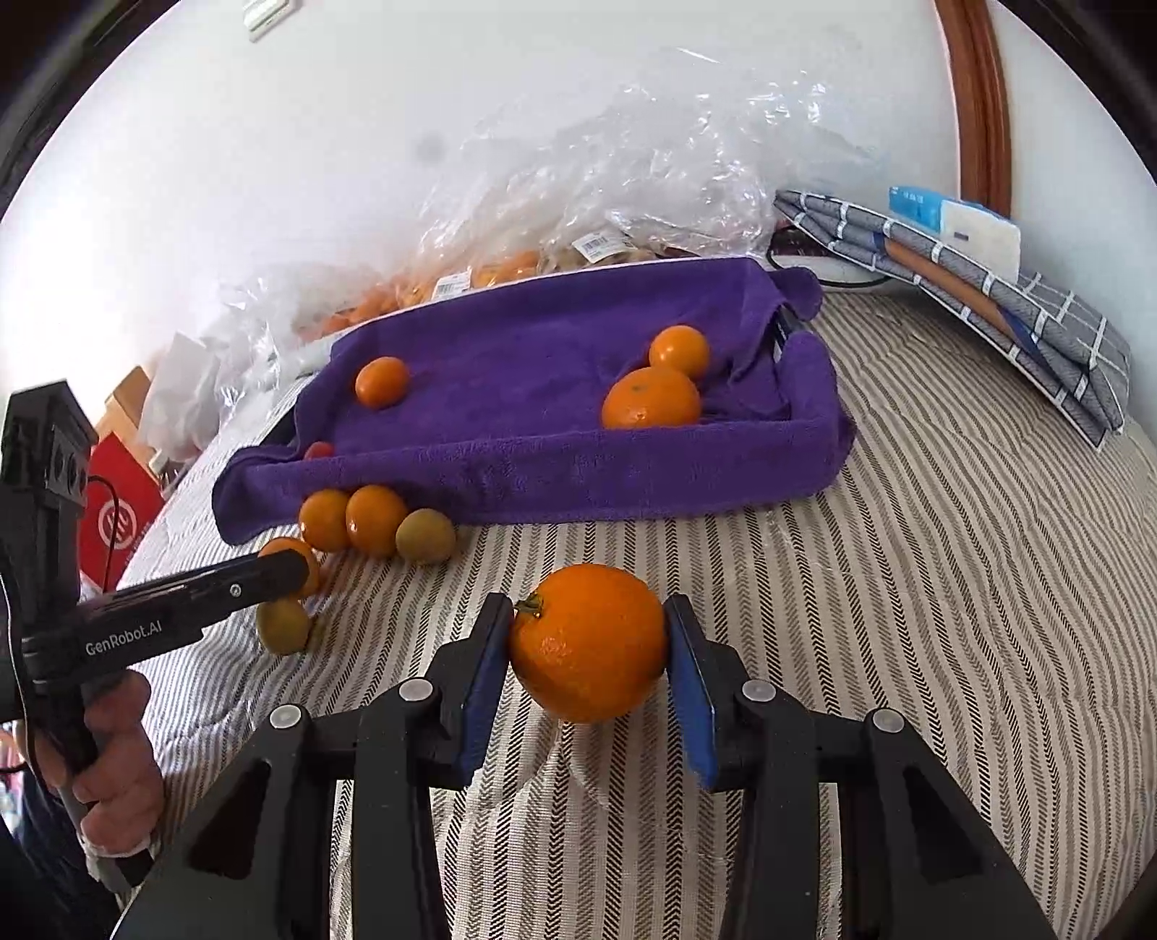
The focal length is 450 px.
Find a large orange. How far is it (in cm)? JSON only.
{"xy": [588, 638], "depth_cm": 9.6}
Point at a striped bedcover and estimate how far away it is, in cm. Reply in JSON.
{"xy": [861, 601], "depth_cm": 12.7}
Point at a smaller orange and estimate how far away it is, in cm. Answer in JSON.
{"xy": [383, 379], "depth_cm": 27.8}
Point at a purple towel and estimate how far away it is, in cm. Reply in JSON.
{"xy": [584, 334], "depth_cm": 28.9}
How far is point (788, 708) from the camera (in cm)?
6.9
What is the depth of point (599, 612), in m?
0.099
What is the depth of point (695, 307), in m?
0.281
